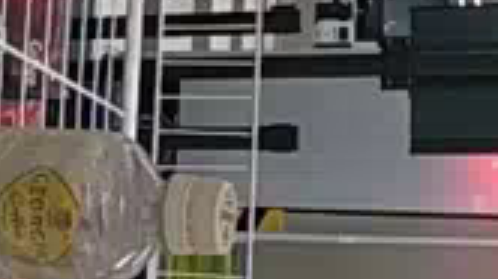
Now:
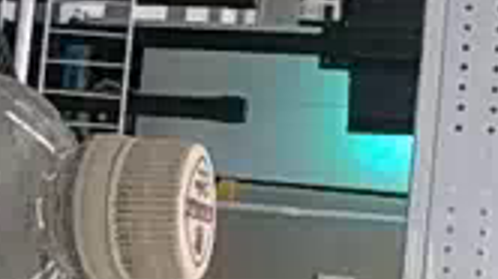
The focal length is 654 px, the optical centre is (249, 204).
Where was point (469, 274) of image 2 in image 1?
out of view
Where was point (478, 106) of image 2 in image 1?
out of view
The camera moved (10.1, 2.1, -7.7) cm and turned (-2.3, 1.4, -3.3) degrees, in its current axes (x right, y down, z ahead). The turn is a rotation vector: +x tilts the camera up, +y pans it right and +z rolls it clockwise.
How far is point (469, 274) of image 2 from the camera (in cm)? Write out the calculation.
Same point in image 1: out of view, so can't triangulate
Depth by eye ≈ 50.4 cm
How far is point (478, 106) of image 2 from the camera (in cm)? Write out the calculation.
Same point in image 1: out of view, so can't triangulate
Depth by eye ≈ 50.6 cm
